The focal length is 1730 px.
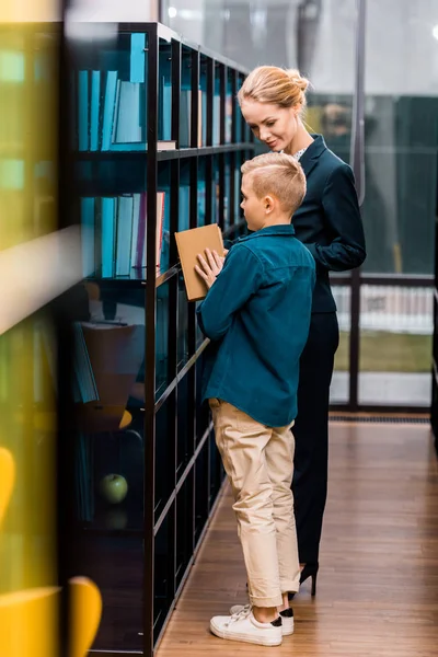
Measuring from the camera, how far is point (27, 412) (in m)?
1.43

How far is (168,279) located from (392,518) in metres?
2.26

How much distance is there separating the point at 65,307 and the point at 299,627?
361cm

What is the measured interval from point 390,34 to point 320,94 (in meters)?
0.49

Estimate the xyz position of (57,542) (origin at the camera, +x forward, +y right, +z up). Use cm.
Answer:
(145, -14, -18)

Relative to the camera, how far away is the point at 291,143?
485 centimetres

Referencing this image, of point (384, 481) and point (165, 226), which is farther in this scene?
point (384, 481)

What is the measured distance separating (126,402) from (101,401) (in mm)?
314

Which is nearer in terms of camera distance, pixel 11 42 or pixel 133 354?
pixel 11 42

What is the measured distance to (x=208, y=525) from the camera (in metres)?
6.52

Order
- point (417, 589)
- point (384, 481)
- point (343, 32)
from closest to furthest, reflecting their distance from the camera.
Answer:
1. point (417, 589)
2. point (384, 481)
3. point (343, 32)

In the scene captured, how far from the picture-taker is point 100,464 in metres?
4.13

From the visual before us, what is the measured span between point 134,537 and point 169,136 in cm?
110

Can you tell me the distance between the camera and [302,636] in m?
4.84

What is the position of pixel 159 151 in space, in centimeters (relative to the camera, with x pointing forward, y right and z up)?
(422, -15, 43)

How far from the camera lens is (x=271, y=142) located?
472cm

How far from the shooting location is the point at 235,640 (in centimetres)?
478

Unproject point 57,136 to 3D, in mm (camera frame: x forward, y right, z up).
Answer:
(1391, -130, 154)

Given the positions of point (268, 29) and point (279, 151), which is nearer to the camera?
point (279, 151)

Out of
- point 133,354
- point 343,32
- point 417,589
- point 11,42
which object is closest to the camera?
point 11,42

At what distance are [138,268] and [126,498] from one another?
1.96 ft

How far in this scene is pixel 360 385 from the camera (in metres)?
9.71

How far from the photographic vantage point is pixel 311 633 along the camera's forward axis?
487 centimetres
